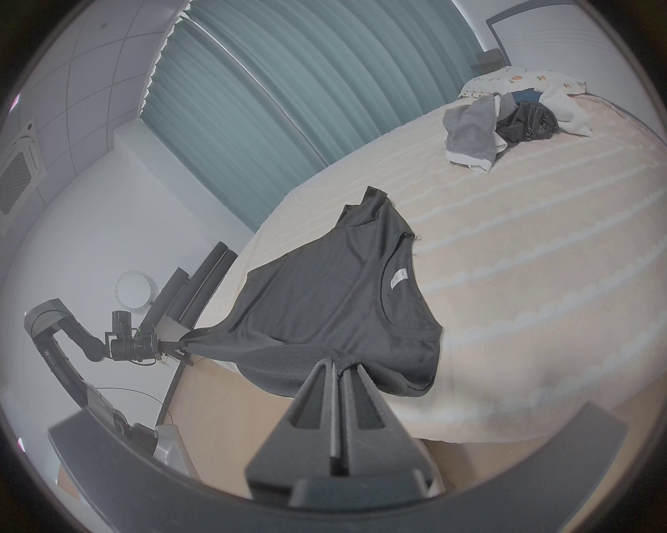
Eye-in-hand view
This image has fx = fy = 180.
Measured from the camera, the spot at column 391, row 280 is 26.2 cm away.
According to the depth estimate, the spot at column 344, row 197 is 62.6 cm from the camera.
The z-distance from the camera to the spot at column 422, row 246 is 27.1 cm.
